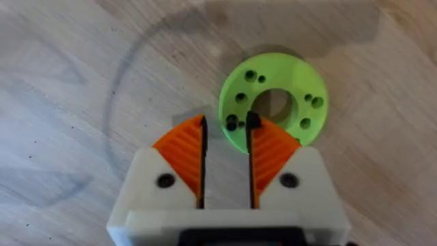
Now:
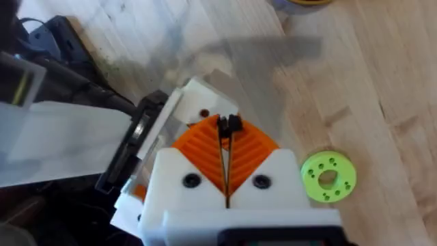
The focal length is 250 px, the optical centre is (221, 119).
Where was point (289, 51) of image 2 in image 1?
out of view
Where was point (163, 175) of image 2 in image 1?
on the gripper
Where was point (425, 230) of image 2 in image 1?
out of view
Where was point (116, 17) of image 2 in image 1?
out of view
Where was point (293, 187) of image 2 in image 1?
on the gripper
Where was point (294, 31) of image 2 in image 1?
out of view
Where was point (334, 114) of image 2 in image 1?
out of view
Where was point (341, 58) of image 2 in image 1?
out of view
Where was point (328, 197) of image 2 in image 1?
hidden
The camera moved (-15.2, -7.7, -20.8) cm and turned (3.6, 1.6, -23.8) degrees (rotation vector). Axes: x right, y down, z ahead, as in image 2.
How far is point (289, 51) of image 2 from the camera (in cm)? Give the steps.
Match in image 1: out of view, so can't triangulate
Estimated depth ≈ 39.4 cm
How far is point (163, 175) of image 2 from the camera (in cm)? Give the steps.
Match in image 1: it moves with the camera, so can't triangulate
Estimated depth ≈ 13.5 cm
